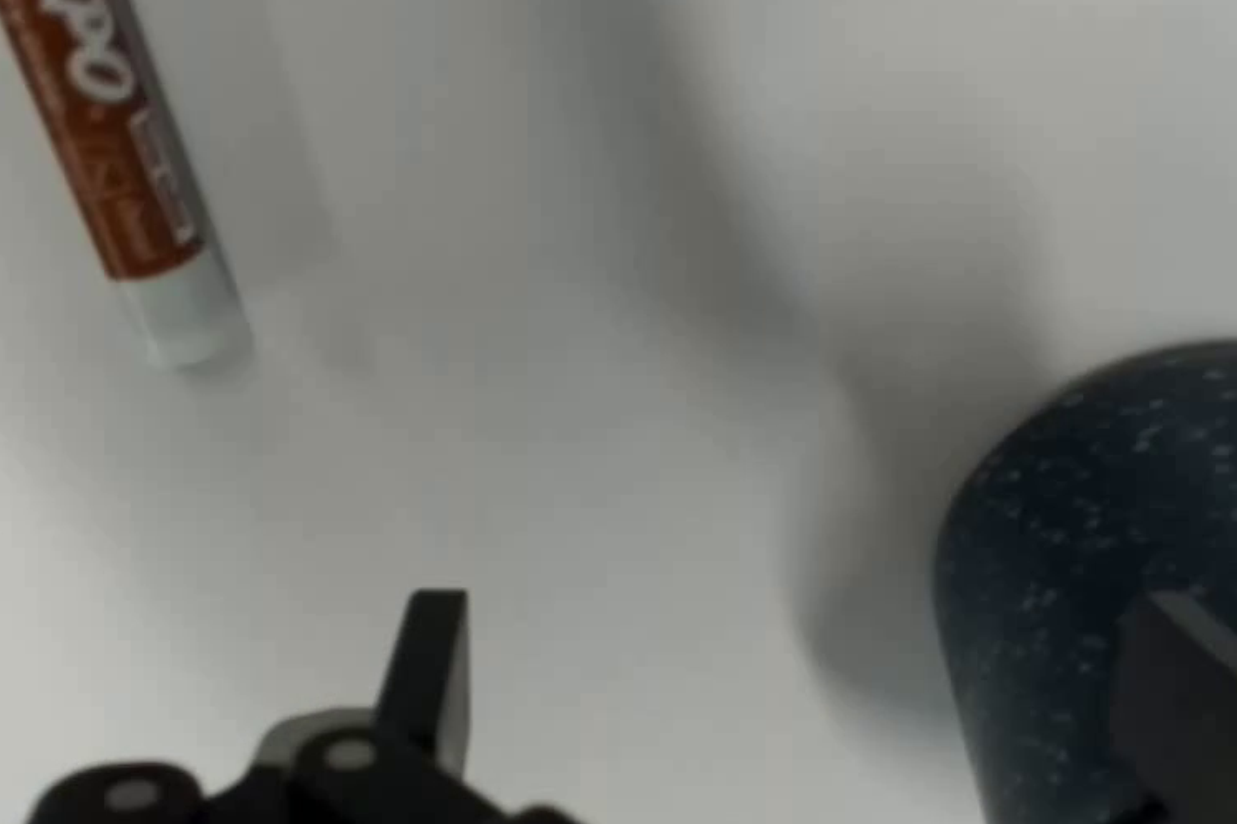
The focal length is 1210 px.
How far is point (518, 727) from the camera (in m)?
0.29
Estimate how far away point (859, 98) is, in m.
0.19
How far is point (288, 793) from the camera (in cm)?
11.2
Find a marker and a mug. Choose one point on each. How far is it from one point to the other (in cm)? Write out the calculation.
Marker: pixel (100, 116), depth ≈ 19.4 cm
Mug: pixel (1231, 512), depth ≈ 18.4 cm
Difference in the image plane ≈ 18.6 cm
Depth difference = 19.4 - 18.4 = 1.0 cm
Distance = sqrt(difference in the image plane^2 + depth difference^2) = sqrt(18.6^2 + 1.0^2) = 18.6 cm
